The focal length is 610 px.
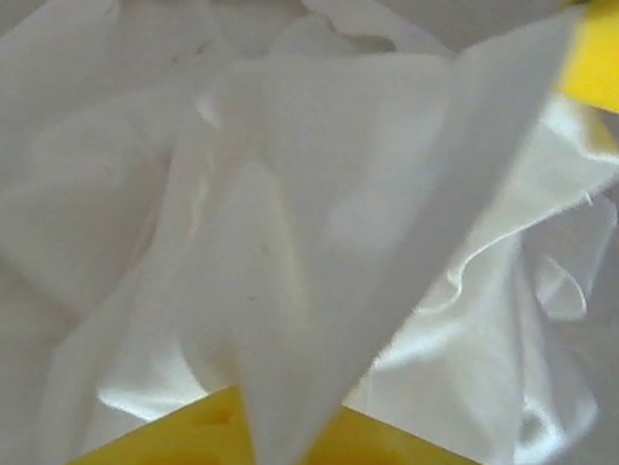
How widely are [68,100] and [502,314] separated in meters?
0.213

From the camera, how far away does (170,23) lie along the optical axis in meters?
0.309

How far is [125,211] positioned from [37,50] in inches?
4.40

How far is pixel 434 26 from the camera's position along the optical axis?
0.369 m

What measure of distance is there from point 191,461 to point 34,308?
0.562ft

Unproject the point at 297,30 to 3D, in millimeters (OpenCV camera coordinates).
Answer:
(-6, -114, 334)

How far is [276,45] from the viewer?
0.326 m

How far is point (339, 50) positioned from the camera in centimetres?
34.2

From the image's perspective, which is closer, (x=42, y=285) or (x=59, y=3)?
(x=42, y=285)

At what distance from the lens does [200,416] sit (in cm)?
8.1

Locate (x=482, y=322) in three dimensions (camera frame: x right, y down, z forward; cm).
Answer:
(5.3, 2.7, 19.3)

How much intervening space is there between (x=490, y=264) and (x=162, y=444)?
0.443 ft

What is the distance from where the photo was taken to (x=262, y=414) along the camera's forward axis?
79 mm

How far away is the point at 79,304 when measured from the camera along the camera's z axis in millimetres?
215

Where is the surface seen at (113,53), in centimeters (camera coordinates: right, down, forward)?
(-9.9, -9.0, 29.3)

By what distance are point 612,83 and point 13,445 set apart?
0.767 ft

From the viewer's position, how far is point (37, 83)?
0.885 ft

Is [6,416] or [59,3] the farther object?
[59,3]

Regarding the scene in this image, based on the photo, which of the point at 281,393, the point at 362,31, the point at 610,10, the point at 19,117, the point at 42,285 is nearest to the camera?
the point at 281,393

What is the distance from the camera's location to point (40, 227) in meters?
0.214

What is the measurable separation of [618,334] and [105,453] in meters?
0.350

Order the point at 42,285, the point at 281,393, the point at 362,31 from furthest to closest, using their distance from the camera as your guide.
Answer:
the point at 362,31 > the point at 42,285 > the point at 281,393

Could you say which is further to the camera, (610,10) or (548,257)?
(548,257)
